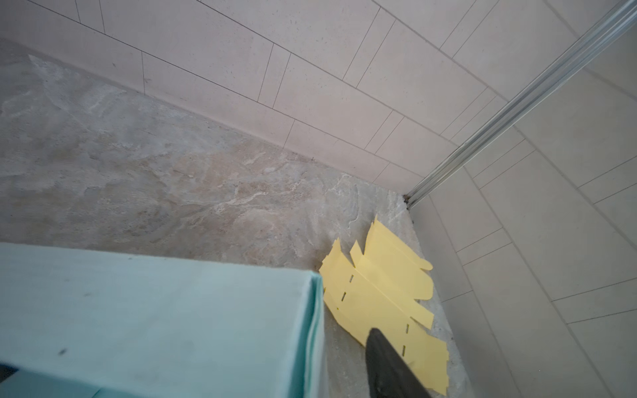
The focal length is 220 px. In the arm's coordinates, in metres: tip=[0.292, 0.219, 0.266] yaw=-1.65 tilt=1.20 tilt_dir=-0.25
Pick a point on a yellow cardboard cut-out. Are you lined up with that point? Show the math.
Yellow cardboard cut-out: at (361, 307)
Going straight down, the gripper lands at: (222, 392)
Error right in the picture ≈ 0.231 m
Error up in the picture ≈ 0.126 m
Picture right, in the arm's axes = (cos(yaw), sin(yaw)) = (cos(-1.65), sin(-1.65)) = (-0.079, -0.997)
Picture up, in the arm's axes = (-sin(yaw), cos(yaw)) = (0.997, -0.079)
Move = error right × picture right + error up × picture up = 0.231 × (-0.079, -0.997) + 0.126 × (0.997, -0.079) = (0.107, -0.240) m
Target = tip + move = (0.292, 0.219) + (0.107, -0.240) = (0.399, -0.021) m
Length of the move = √(0.107² + (-0.240)²) = 0.263 m
Lined up (within 0.02 m)? 0.263 ≥ 0.02, so no
